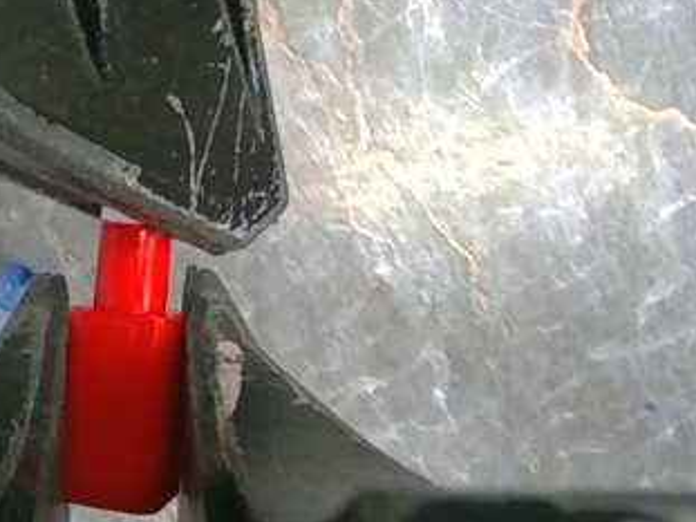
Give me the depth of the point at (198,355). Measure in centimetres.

10.9 cm

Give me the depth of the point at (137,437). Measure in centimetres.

11.1 cm

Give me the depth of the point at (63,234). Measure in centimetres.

26.7 cm

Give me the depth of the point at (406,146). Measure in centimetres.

28.1 cm

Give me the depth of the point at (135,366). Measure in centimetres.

11.0 cm

